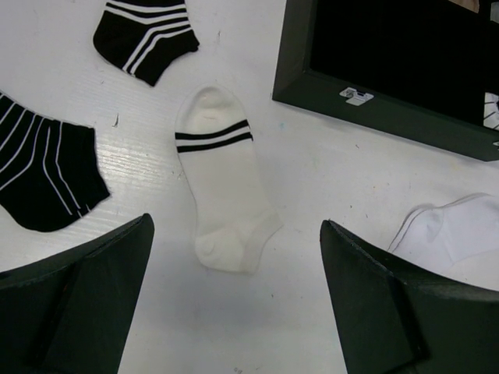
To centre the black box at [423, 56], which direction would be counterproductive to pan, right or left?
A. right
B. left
B
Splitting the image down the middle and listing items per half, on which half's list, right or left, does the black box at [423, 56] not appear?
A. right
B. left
B
